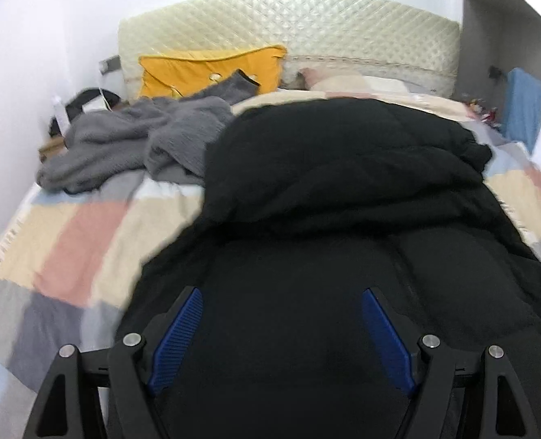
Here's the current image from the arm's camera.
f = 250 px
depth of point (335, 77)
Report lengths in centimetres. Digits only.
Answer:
84.6
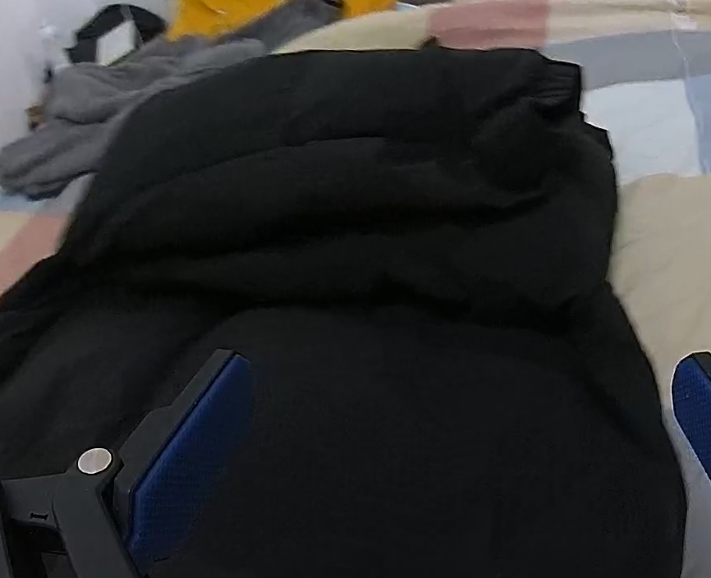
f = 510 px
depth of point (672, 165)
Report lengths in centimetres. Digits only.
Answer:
38.1
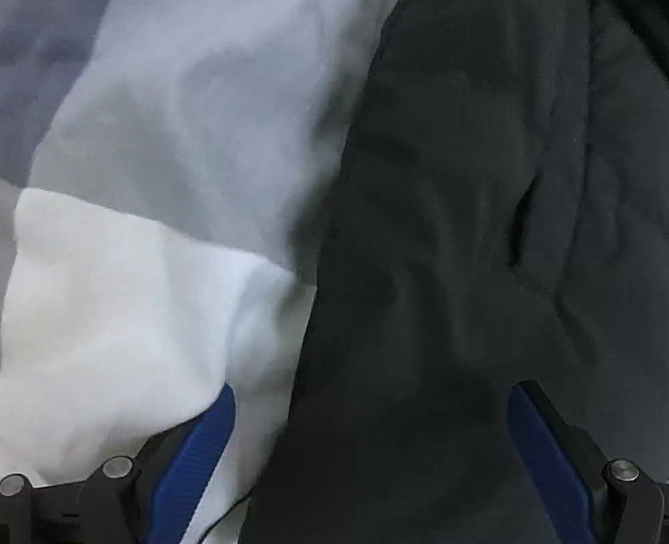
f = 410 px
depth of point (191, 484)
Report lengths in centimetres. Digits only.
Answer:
8.2
